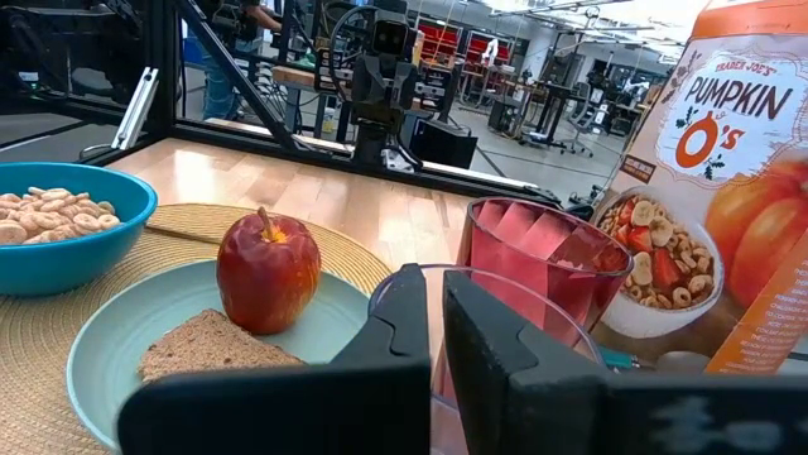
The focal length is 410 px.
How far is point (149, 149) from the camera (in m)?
0.65
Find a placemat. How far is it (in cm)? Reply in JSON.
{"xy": [41, 321], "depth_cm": 27.4}
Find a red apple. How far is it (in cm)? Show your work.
Pixel: (268, 264)
Endpoints: (246, 329), (285, 217)
Span in pixels = sqrt((285 - 246)^2 + (329 - 217)^2) = 119 px
True span ≈ 8.6 cm
Distance = focal length * true span / span in pixels = 410 * 8.6 / 119 = 29.6 cm
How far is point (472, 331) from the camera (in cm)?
7.3
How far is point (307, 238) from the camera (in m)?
0.31
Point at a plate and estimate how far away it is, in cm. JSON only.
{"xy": [169, 297], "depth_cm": 29.0}
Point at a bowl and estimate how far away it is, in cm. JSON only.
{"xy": [46, 269], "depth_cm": 26.9}
